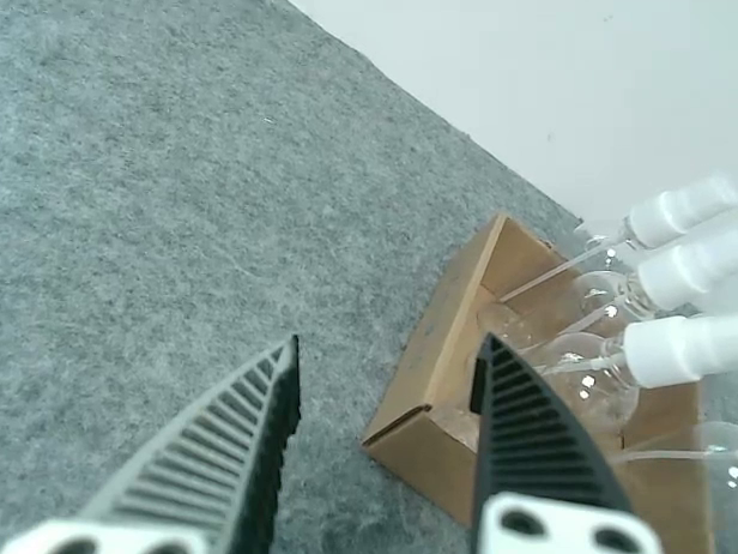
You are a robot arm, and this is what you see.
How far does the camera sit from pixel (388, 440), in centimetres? ~21.7cm.
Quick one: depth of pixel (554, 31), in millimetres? ~406mm.
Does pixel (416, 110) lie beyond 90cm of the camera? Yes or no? No.
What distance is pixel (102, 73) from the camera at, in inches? ~11.1in.
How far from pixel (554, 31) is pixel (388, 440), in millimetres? ~336mm.
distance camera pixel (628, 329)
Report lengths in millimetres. ~195mm.
